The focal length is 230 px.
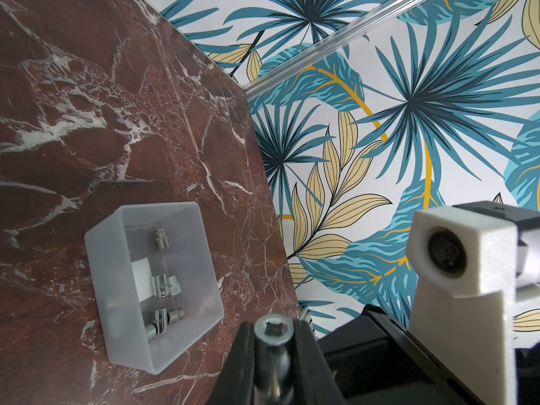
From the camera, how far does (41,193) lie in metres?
0.22

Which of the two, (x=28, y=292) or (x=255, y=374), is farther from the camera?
(x=28, y=292)

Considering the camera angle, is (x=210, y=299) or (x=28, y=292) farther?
(x=210, y=299)

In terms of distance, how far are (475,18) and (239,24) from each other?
0.60 metres

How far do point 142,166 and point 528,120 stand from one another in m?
0.82

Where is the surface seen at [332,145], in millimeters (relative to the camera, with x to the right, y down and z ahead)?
(199, -171, 723)

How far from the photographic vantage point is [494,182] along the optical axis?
1.810 ft

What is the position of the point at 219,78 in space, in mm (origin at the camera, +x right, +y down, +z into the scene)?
(-140, -319, 625)

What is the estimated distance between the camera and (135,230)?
29.3cm

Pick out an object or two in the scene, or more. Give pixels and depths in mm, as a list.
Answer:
- socket [273,353]: 71 mm
- storage box [107,280]: 219 mm
- counter [54,158]: 236 mm

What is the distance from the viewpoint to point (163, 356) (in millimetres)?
223

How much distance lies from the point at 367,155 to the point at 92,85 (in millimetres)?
649

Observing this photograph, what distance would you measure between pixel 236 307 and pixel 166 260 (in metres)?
0.18

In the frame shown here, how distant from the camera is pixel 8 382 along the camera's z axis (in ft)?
0.56

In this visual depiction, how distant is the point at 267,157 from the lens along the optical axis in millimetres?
816

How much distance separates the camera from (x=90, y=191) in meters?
0.26

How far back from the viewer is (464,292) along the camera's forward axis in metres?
0.09

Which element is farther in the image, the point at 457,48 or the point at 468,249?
the point at 457,48
